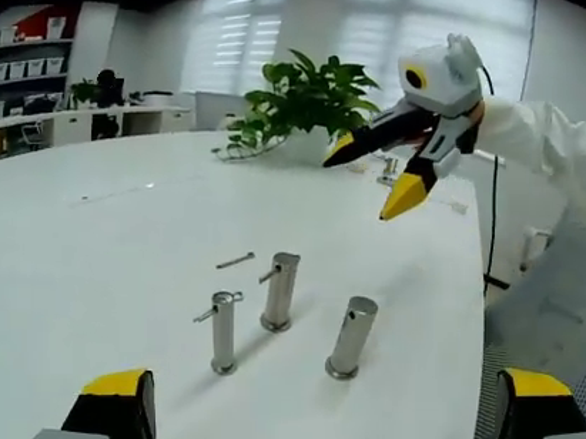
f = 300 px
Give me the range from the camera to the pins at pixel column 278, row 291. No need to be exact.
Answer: 9 inches
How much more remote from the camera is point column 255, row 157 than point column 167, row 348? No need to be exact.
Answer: 28 inches
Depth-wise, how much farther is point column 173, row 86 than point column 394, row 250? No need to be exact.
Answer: 135 inches
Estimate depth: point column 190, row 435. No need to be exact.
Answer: 5 inches
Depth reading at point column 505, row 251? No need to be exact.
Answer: 77 inches
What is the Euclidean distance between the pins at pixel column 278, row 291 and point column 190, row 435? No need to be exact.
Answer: 5 inches
